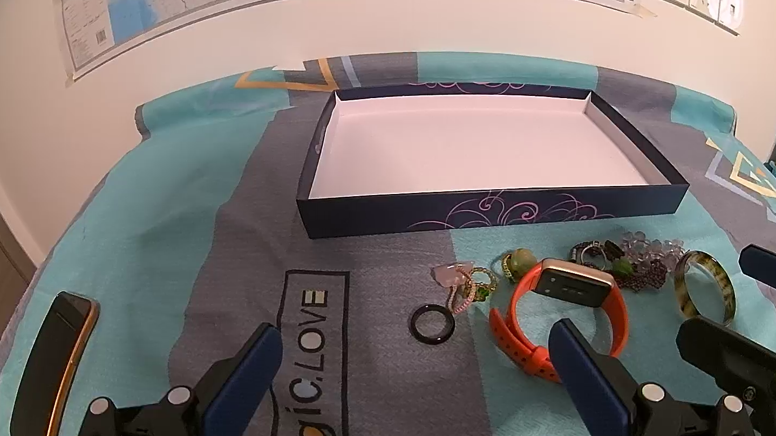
If the orange watch were pushed directly away from the centre of the photo, which way would it move in the image, left or right? -> Right
Say the orange watch is blown leftward. Does it drift toward the edge or the middle of the image? -> The middle
